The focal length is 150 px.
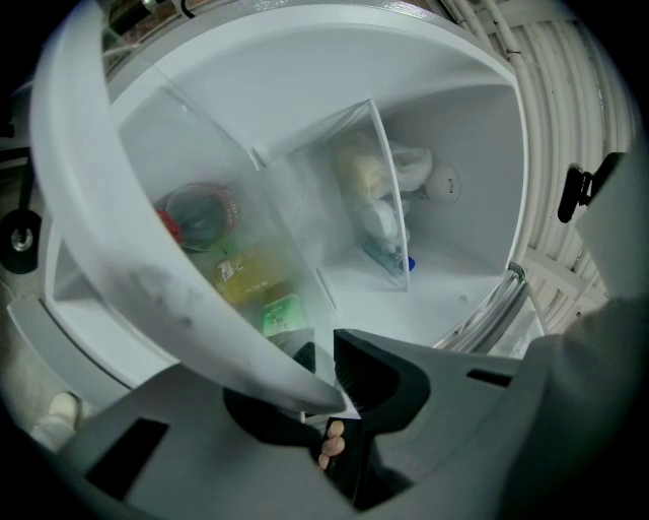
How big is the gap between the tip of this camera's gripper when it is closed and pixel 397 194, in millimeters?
241

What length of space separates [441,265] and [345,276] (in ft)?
0.97

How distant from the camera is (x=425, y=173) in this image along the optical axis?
313 mm

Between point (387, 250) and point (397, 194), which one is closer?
point (397, 194)

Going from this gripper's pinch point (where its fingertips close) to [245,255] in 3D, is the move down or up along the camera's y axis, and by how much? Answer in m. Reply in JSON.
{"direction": "up", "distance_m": 0.059}

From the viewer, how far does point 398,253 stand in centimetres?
39.7

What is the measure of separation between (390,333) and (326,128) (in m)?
0.47

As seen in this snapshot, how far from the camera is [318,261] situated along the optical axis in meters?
0.59

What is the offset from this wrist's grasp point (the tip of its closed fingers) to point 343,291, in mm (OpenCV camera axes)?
(50, 49, 346)

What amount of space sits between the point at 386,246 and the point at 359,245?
7.95 inches

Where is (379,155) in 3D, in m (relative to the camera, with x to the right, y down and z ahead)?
(0.133, -0.245, 0.316)

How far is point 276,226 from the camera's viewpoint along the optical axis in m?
0.48

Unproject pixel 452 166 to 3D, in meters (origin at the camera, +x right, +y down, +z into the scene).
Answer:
(0.305, -0.219, 0.268)

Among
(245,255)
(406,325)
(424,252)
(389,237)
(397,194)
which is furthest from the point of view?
(424,252)

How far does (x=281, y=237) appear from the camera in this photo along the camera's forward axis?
49.9 cm

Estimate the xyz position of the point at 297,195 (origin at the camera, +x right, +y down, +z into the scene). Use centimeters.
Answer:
(-8.5, -20.0, 46.4)

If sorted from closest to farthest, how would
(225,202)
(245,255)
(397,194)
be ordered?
1. (225,202)
2. (397,194)
3. (245,255)

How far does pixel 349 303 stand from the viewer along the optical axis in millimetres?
416

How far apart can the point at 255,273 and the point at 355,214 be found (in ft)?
1.20

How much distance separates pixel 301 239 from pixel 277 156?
271 mm

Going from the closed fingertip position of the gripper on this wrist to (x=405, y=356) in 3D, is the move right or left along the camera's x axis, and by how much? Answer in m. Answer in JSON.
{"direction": "right", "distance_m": 0.028}

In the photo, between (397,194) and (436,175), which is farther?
(436,175)

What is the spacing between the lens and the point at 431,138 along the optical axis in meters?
0.27

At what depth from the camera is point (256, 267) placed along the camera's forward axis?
0.27 meters

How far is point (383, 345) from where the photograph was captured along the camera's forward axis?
0.07m

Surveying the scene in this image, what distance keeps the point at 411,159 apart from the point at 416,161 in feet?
0.04

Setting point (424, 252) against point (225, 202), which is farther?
point (424, 252)
